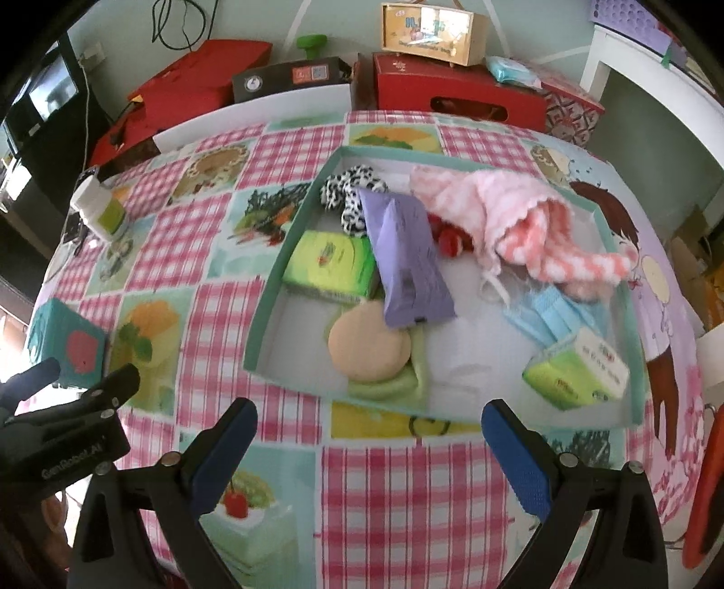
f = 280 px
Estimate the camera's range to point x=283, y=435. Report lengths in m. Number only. 0.166
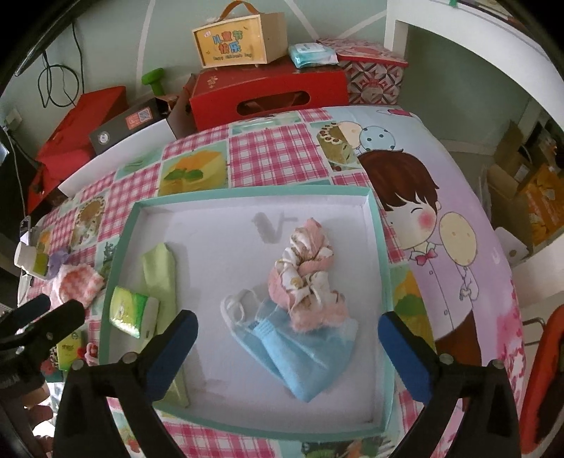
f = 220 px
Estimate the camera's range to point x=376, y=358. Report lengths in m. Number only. 0.162
